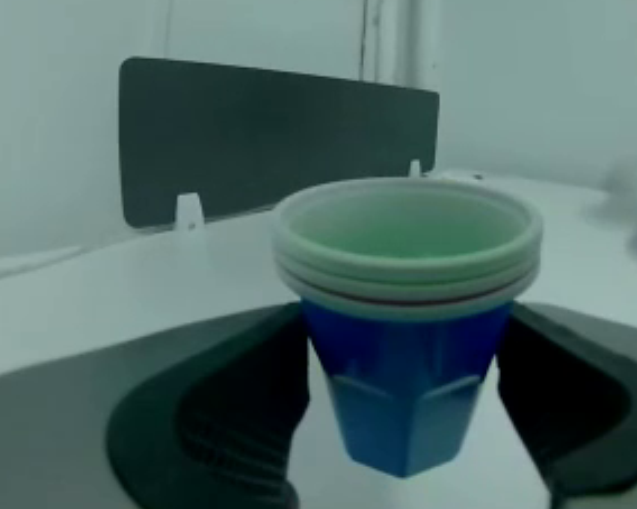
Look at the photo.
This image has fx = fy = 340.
The point at (613, 140) sits 691 millimeters from the camera.
Measured from the camera, the point at (256, 133) is 552 millimeters away.
In camera coordinates, the point at (90, 81) has a depth of 462 millimeters.
The estimated depth of the point at (418, 272) from the camera is 62 millimeters.
Along the camera's viewing axis, the point at (400, 348) is 73 millimeters out.
The point at (418, 272) and the point at (90, 81) sit about 608 millimeters from each other.
The point at (391, 389) and the point at (256, 133) are 536 millimeters apart.
